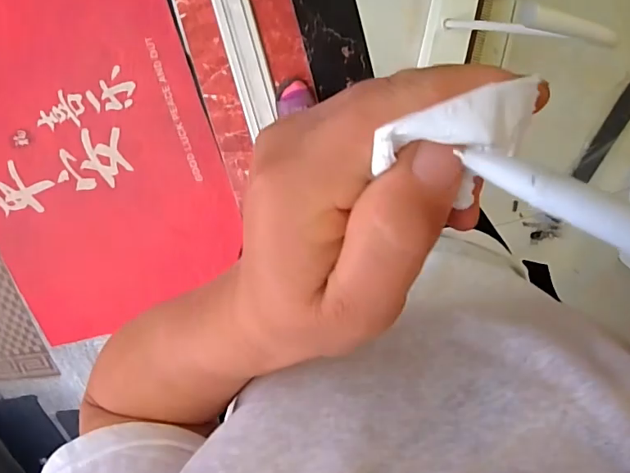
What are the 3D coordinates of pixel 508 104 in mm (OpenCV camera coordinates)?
(45, -30, 108)

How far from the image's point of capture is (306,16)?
1.110m

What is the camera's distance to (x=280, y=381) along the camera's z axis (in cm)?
25.4

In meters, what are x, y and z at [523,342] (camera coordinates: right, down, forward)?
(0.113, 0.058, 0.252)

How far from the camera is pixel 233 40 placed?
3.687 ft

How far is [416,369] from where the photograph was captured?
0.829 feet

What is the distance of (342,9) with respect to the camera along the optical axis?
3.628ft

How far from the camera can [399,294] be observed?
0.128 m

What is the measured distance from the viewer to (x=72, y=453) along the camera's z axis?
0.249 metres

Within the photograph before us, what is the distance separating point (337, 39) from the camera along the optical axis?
1144 millimetres

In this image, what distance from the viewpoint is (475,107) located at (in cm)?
10.5
